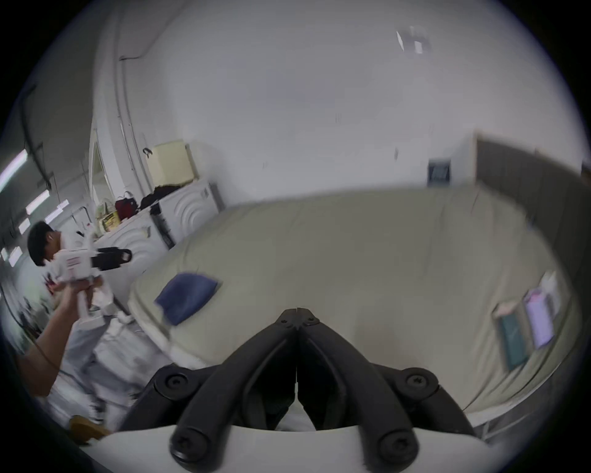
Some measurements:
Q1. camera to the surface at column 227, row 160 distance pls
Answer in mm.
A1. I'd estimate 1431 mm.

Q2. What's the distance to the surface at column 339, row 248 from the camera position in mm?
A2. Somewhere near 572 mm.

Q3. Estimate depth: the surface at column 215, row 282. Answer in mm.
A3. It's about 568 mm away.

Q4. For this image, is the surface at column 436, row 264 less than 800 mm away from the camera?
A4. yes

Q5. How far off is the surface at column 367, row 171 from whoever took this picture in mm?
A5. Its depth is about 1076 mm.

Q6. From this vantage point, how far off is the surface at column 283, row 283 in mm?
A6. Maybe 498 mm.

Q7. The surface at column 331, row 253 is how far from the camera in mm?
A7. Roughly 562 mm.

